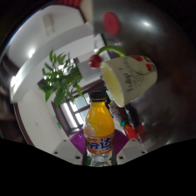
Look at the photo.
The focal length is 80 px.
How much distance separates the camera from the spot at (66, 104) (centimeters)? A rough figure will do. 383 cm from the camera.
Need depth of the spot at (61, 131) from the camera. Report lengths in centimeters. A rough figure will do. It's roughly 350 cm from the lens.
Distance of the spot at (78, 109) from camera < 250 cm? No
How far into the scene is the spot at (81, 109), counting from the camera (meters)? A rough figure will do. About 3.86 m from the camera.
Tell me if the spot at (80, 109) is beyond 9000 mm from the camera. No
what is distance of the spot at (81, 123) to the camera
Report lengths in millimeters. It's 3847 mm away.
